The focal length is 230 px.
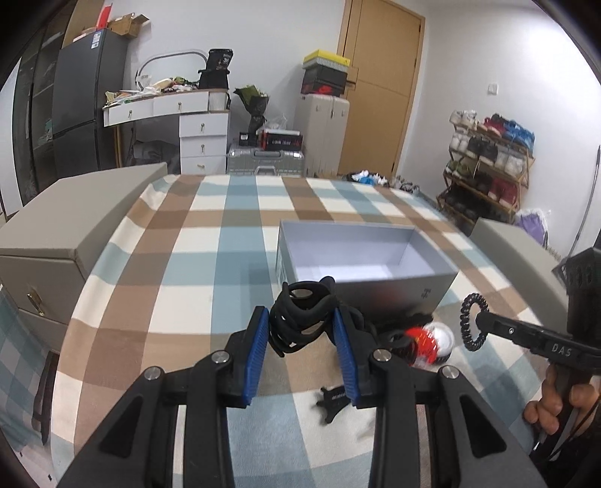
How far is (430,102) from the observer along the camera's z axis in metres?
1.651

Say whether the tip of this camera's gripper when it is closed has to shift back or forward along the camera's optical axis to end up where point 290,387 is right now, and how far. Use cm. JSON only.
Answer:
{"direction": "forward", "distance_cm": 3.2}

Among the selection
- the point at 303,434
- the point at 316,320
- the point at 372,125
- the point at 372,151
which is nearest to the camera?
the point at 316,320

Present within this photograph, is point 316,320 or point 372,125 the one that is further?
point 372,125

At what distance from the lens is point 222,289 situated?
0.779 feet

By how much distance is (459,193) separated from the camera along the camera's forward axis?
4.729 ft

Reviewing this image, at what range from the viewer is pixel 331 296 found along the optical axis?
11.5cm

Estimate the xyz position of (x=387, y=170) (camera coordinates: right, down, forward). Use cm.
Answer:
(94.9, -93.5, 228.4)

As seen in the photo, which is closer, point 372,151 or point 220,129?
point 220,129

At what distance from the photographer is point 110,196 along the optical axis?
28.9 centimetres

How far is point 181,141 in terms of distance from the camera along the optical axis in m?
1.285

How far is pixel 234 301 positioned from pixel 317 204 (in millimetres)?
288

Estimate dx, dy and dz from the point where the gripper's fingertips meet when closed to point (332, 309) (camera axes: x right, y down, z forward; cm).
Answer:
(1.6, -0.8, -1.6)

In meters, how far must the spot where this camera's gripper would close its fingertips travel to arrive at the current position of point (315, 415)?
0.088

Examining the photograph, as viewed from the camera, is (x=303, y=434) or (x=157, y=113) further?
(x=157, y=113)

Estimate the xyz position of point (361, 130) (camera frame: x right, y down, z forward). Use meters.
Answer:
(0.587, -1.224, 1.955)

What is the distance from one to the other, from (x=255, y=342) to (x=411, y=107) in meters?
2.651

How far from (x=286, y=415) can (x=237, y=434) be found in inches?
1.54

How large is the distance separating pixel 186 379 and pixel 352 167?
2.380m

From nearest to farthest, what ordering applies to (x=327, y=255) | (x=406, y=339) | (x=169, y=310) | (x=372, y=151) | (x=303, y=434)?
(x=303, y=434), (x=406, y=339), (x=169, y=310), (x=327, y=255), (x=372, y=151)

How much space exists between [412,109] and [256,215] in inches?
95.84

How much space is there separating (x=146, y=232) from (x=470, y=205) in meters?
1.828

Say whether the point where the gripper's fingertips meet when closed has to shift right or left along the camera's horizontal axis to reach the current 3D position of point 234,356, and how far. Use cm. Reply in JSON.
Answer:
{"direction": "left", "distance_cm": 2.5}

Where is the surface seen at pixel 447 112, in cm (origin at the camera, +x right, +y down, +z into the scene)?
(133.8, -132.0, 148.6)

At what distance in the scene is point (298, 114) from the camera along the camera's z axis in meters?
1.600

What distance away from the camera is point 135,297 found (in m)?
0.203

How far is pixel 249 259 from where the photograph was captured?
0.935 feet
